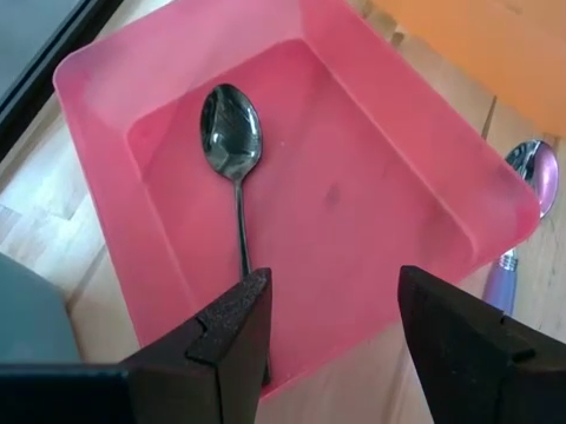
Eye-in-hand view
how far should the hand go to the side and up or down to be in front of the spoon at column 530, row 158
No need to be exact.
123 mm right, then 11 mm up
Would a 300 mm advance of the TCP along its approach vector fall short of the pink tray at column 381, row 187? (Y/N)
N
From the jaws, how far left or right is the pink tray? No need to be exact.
42 mm right
